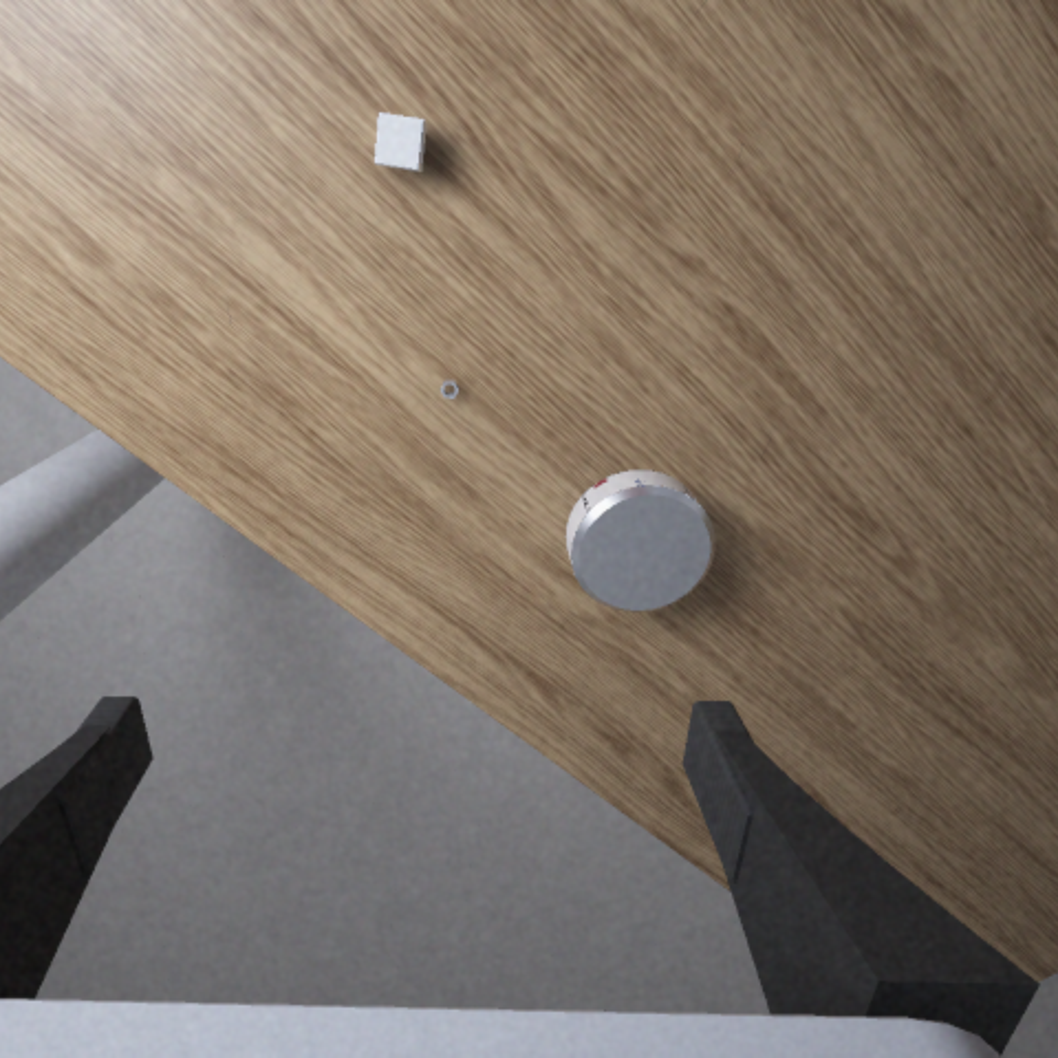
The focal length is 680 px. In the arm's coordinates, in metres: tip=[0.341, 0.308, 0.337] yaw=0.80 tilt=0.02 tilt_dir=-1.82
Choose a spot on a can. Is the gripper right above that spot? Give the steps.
Can: at (640, 541)
Spot straight below the gripper: (455, 387)
Offset right in the picture ≈ 0.109 m
Offset up in the picture ≈ -0.084 m
Picture right, in the arm's axes = (cos(yaw), sin(yaw)) = (cos(0.80), sin(0.80)) = (0.697, 0.717)
Picture up, in the arm's axes = (-sin(yaw), cos(yaw)) = (-0.717, 0.697)
Move = offset right × picture right + offset up × picture up = 0.109 × (0.697, 0.717) + (-0.084) × (-0.717, 0.697) = (0.136, 0.020) m
New position = tip + move = (0.341, 0.308) + (0.136, 0.020) = (0.477, 0.328) m
Length of the move = √(0.136² + 0.020²) = 0.137 m
Lined up (within 0.02 m)? 0.137 ≥ 0.02, so no
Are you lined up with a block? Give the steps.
Block: at (400, 142)
Spot straight below the gripper: (455, 387)
Offset right in the picture ≈ -0.025 m
Offset up in the picture ≈ 0.125 m
Picture right, in the arm's axes = (cos(yaw), sin(yaw)) = (cos(0.80), sin(0.80)) = (0.697, 0.717)
Picture up, in the arm's axes = (-sin(yaw), cos(yaw)) = (-0.717, 0.697)
Move = offset right × picture right + offset up × picture up = -0.025 × (0.697, 0.717) + 0.125 × (-0.717, 0.697) = (-0.107, 0.069) m
New position = tip + move = (0.341, 0.308) + (-0.107, 0.069) = (0.234, 0.377) m
Length of the move = √((-0.107)² + 0.069²) = 0.127 m
Lined up (within 0.02 m)? 0.127 ≥ 0.02, so no
